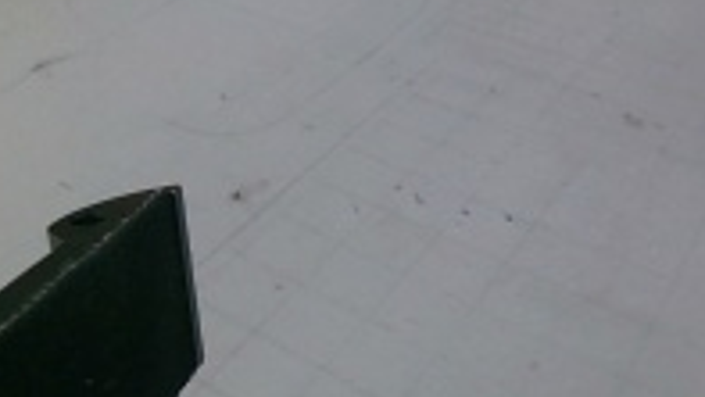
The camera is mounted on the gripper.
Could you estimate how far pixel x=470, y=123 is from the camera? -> Somewhere near 0.293 metres.
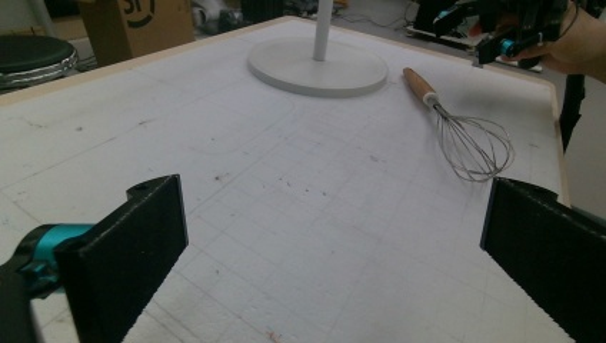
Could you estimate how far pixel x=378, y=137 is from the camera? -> Somewhere near 0.339 metres.
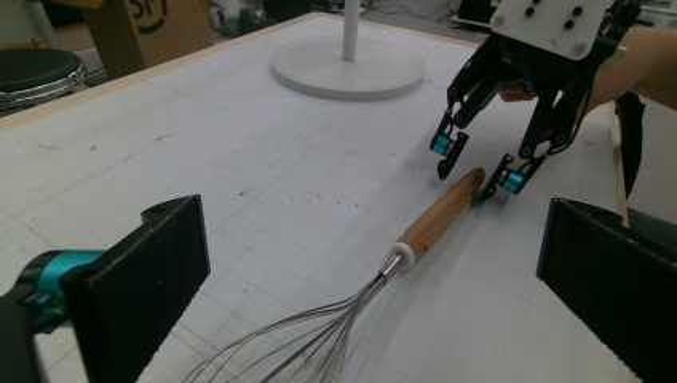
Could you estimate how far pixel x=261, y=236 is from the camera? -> Somewhere near 0.239 metres.
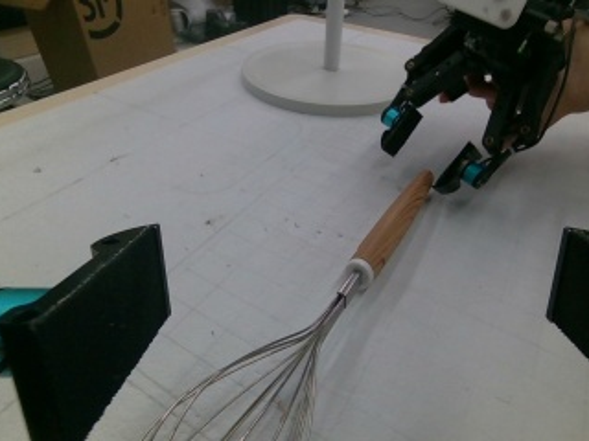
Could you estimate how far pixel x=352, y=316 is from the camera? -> Somewhere near 0.219 metres.
